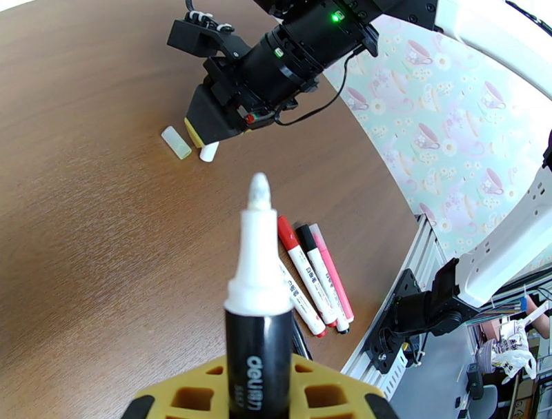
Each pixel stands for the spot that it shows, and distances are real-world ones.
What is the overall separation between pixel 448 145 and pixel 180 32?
1.852 ft

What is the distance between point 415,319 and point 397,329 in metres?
0.035

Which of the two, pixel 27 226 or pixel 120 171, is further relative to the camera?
pixel 120 171

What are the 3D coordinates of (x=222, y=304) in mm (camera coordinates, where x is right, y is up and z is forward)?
(-37, -80, 263)

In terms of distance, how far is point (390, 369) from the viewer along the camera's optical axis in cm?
35.9

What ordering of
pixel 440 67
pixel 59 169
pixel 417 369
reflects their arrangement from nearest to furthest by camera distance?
pixel 59 169 → pixel 417 369 → pixel 440 67

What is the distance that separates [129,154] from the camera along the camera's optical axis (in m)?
0.259

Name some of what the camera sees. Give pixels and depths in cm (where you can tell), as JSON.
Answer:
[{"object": "uncapped pen", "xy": [259, 296], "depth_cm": 5.6}, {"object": "pale cap", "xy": [209, 151]}]

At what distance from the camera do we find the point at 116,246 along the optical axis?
225 millimetres

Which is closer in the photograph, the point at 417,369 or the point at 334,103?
the point at 417,369

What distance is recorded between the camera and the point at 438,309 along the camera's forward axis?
31.1cm

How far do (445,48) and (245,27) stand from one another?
41.7 centimetres

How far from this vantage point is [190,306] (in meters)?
0.245

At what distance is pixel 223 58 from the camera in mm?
216

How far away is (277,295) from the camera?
2.28 inches

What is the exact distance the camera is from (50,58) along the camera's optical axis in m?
0.229

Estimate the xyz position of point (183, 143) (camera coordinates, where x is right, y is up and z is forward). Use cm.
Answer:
(-8.2, 7.7, 28.7)

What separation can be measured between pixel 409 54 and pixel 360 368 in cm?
60.4
